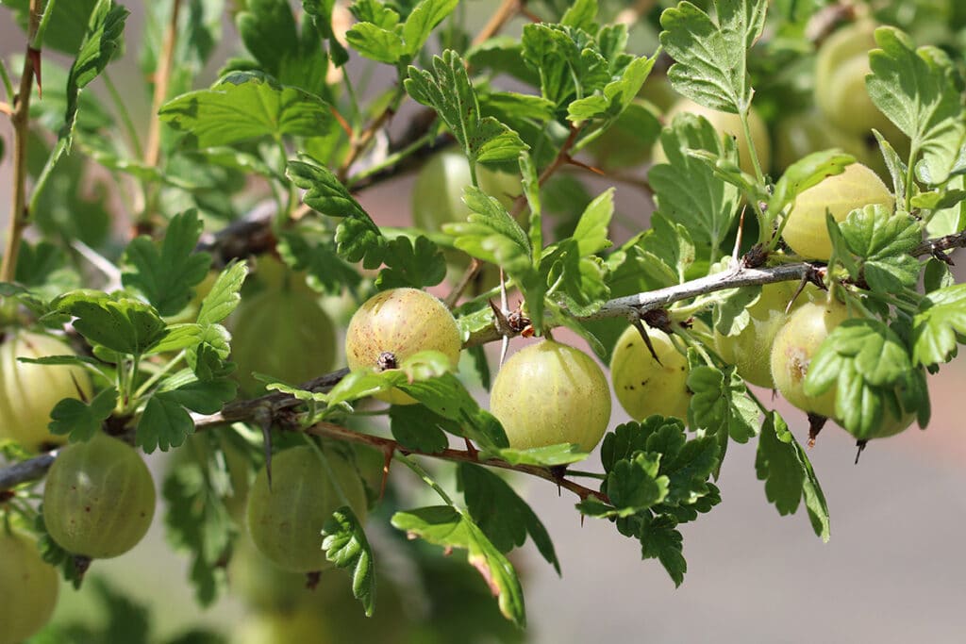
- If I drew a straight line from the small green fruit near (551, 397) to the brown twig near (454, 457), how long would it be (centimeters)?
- 2.1 centimeters
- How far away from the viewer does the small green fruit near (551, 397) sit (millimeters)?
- 203 millimeters
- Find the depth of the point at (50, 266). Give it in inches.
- 10.6 inches
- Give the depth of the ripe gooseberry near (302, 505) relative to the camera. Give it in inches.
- 9.1 inches
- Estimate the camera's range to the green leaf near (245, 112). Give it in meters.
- 0.236 meters
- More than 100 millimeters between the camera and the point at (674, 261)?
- yes
